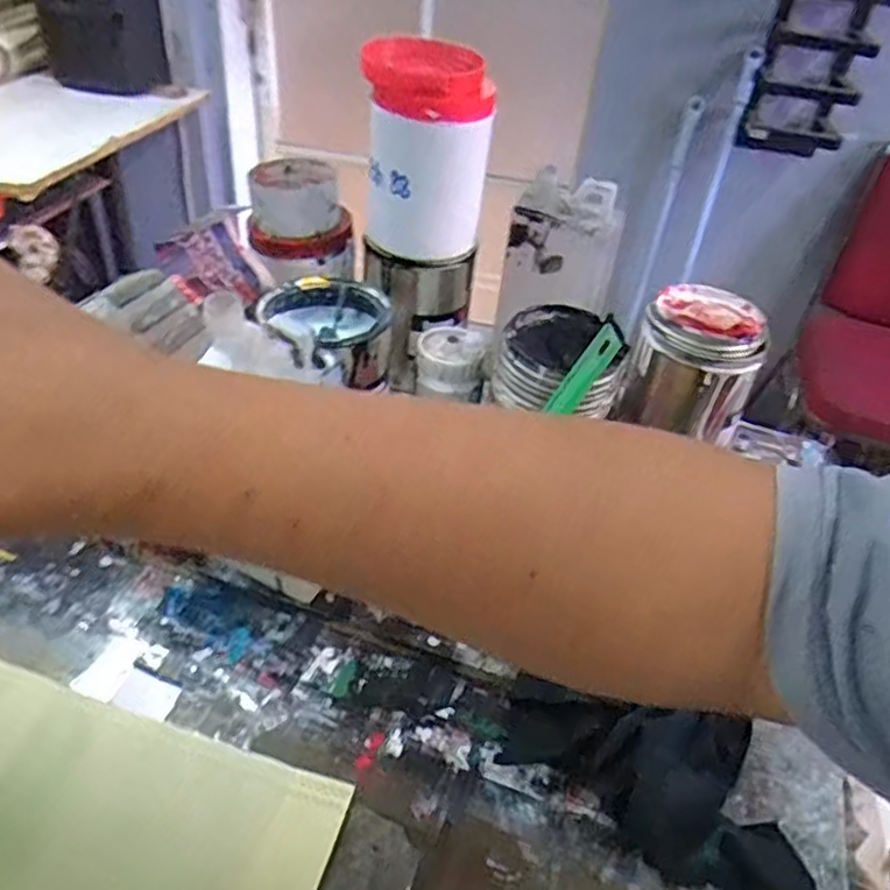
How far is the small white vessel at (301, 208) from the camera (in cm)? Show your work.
Endpoints: (295, 157), (295, 258)
True span ≈ 9.6 cm
Span in pixels = 258 - 157 = 101 px
Focal length ≈ 730 px
Distance = focal length * true span / span in pixels = 730 * 9.6 / 101 = 69.4 cm
